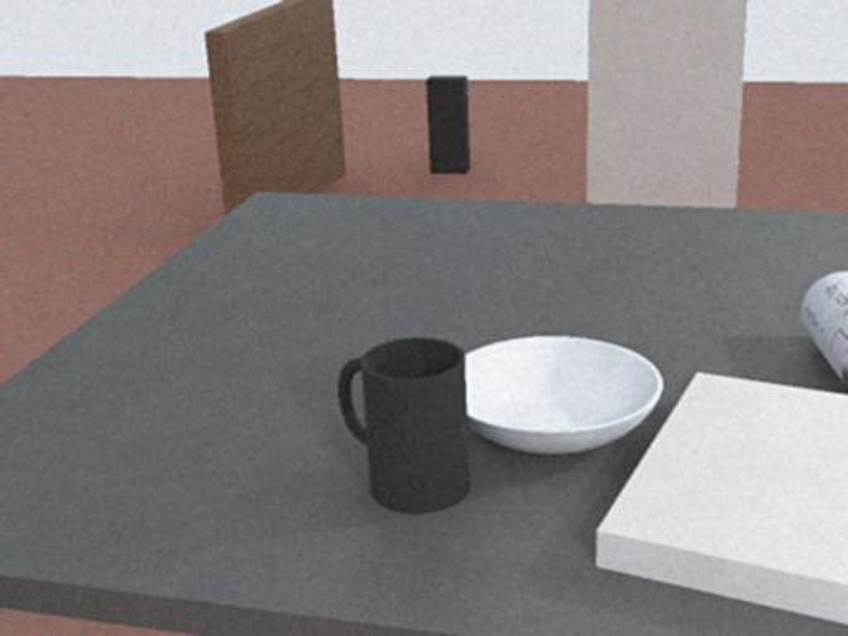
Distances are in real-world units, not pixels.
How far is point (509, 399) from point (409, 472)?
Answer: 6.8 inches.
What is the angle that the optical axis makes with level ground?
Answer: 22 degrees.
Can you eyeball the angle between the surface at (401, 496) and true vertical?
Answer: 0 degrees.
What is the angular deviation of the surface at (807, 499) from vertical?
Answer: 90 degrees.
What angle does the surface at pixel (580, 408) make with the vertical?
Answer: 87 degrees.
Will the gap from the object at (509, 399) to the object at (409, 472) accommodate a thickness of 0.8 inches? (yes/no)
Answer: No.
